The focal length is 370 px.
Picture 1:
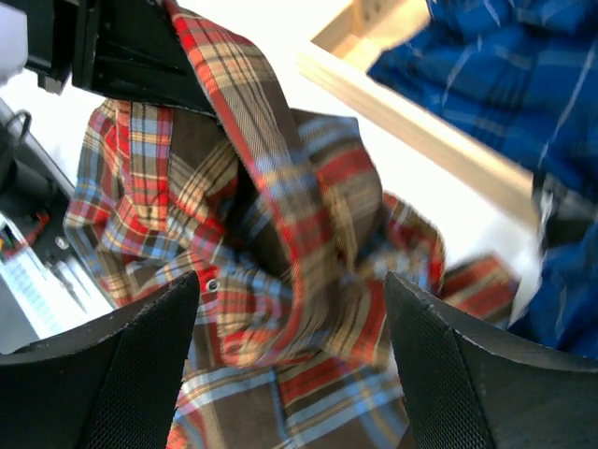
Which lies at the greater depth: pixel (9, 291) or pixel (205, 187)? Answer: pixel (9, 291)
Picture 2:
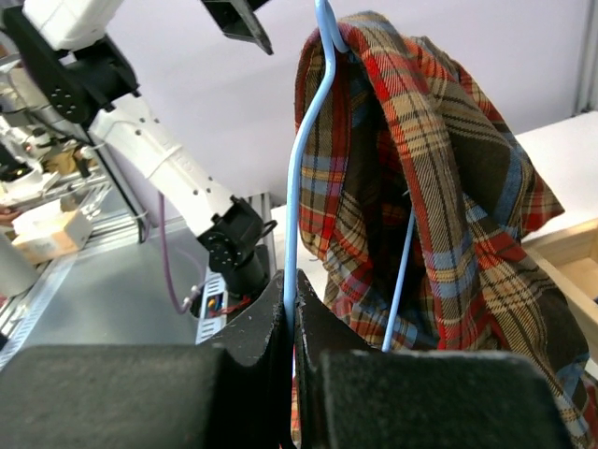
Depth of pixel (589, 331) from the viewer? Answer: approximately 36.1cm
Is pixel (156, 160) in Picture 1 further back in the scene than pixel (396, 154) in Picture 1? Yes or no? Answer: no
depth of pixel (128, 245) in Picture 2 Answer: approximately 81.9cm
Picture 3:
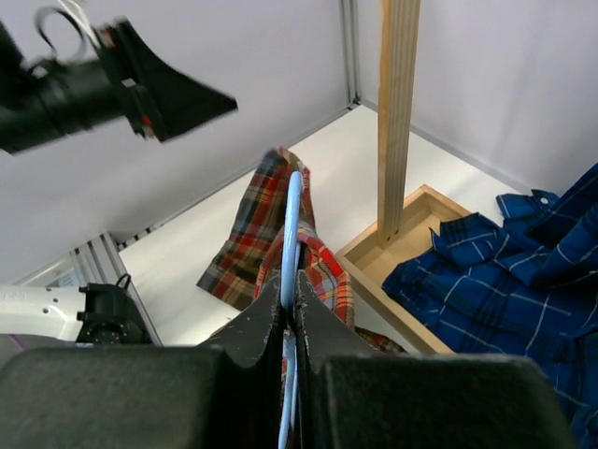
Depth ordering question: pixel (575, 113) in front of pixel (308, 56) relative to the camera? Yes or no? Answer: yes
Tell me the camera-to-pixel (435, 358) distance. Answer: approximately 3.4cm
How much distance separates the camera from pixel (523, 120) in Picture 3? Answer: approximately 65.7cm
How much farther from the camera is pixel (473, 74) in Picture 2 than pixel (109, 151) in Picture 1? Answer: 41.3cm
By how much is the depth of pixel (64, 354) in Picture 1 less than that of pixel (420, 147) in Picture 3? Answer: 76.8cm
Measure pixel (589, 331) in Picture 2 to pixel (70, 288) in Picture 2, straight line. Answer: approximately 84.8cm
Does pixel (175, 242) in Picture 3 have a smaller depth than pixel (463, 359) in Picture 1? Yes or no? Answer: no
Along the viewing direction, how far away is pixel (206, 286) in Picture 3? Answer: approximately 68.2cm
